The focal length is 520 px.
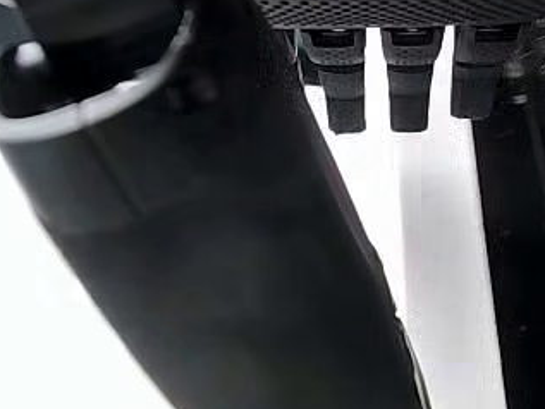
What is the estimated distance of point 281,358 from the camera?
2.65 inches

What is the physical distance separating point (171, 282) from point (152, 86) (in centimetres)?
2.2

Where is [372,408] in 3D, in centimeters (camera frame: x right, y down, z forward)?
(1.5, 3.0, 7.6)

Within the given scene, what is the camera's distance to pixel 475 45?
12.8cm

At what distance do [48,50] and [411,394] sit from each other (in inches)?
2.67

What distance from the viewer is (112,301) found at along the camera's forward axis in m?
0.064

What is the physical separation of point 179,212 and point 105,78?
0.61 inches

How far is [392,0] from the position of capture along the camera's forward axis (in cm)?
7.4

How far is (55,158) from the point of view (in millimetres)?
53

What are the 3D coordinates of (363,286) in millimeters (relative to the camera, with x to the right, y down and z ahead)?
(12, 11, 67)

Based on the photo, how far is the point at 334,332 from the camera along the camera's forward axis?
2.63 inches

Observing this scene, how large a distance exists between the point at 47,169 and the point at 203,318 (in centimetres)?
2.3

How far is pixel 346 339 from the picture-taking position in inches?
2.68

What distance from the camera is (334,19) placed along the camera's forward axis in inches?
3.09

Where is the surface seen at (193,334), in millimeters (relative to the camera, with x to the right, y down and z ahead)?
(-9, 15, 65)

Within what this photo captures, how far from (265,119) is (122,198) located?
16 mm

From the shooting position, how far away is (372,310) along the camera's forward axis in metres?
0.069
